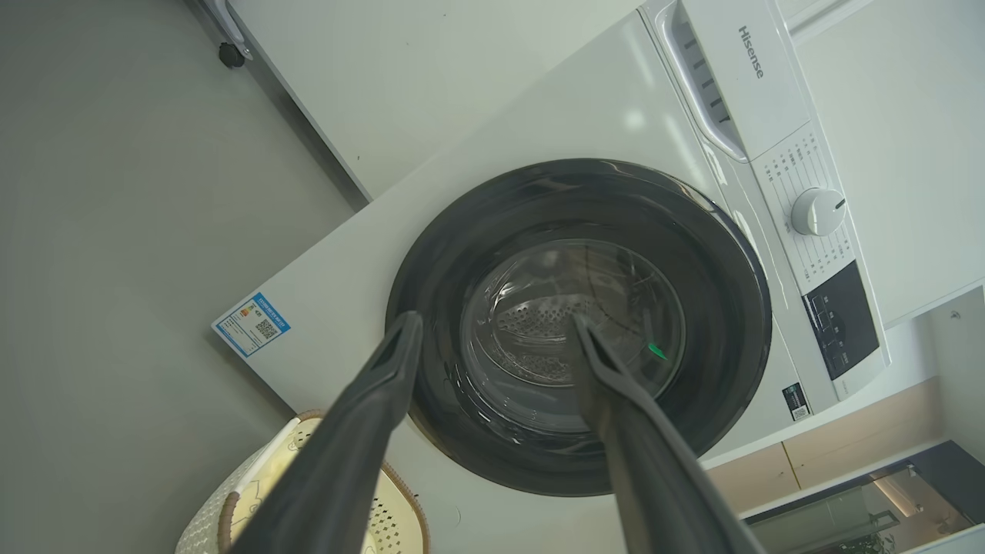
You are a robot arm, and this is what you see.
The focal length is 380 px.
Query: For my lab report, what is the width of the white dial? No need to be exact. Reply in plain English.
Result: Best guess: 62 millimeters.
